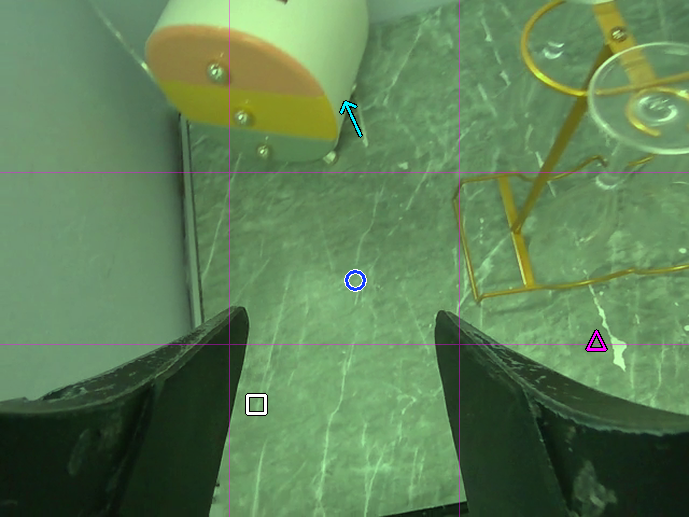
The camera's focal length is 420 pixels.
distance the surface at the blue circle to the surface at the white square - 20.6 cm
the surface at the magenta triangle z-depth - 49.6 cm
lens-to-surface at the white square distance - 54.3 cm
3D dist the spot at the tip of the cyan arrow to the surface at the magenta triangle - 42.1 cm
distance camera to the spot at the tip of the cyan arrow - 53.1 cm
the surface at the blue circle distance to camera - 57.0 cm
